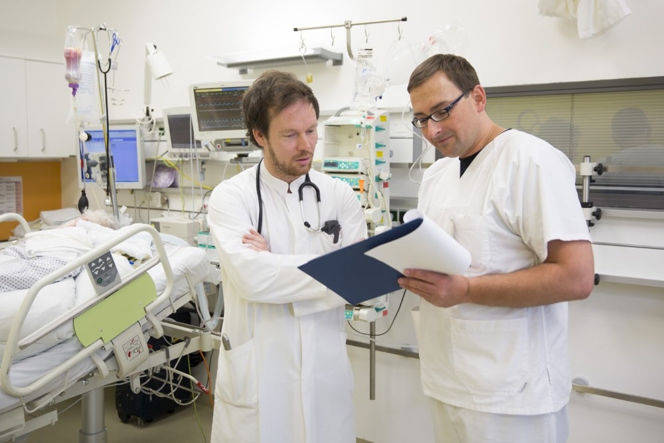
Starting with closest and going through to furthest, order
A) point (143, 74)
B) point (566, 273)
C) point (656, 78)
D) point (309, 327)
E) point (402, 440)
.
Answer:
point (566, 273)
point (309, 327)
point (656, 78)
point (402, 440)
point (143, 74)

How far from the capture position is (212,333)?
261cm

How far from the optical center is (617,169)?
2324 mm

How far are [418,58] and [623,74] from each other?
860 millimetres

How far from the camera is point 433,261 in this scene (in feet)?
3.60

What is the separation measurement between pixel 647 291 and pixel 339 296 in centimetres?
150

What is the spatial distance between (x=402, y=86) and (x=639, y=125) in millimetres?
1117

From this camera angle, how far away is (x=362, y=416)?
10.00ft

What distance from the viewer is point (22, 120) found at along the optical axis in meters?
4.14

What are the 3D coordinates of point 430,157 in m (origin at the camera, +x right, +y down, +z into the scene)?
(0.51, -0.33, 2.76)

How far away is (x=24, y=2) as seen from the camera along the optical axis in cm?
437

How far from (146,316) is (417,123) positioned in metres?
1.25

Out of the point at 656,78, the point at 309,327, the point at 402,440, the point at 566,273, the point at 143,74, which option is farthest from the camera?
the point at 143,74

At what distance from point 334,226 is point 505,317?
1.91ft

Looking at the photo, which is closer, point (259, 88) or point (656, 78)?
point (259, 88)

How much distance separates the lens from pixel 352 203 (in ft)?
5.74

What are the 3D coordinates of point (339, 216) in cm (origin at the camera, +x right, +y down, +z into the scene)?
(2, -1, 172)

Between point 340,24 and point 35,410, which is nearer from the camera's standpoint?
point 35,410

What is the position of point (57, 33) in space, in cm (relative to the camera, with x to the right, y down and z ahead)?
(-236, -162, 460)

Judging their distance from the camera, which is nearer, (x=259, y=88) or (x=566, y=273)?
(x=566, y=273)

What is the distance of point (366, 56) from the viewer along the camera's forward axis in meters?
2.42

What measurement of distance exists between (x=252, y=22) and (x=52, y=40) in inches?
81.8

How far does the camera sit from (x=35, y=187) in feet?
15.3
